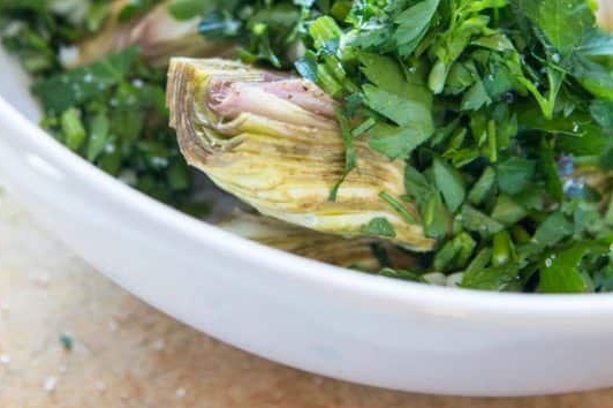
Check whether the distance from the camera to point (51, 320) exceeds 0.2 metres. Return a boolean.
true
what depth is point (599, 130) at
~0.339 metres
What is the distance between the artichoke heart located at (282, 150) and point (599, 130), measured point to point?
~0.057 metres
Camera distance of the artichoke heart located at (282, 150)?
~0.334 metres
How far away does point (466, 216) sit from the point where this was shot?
~0.337 metres
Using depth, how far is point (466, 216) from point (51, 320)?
~0.087 metres
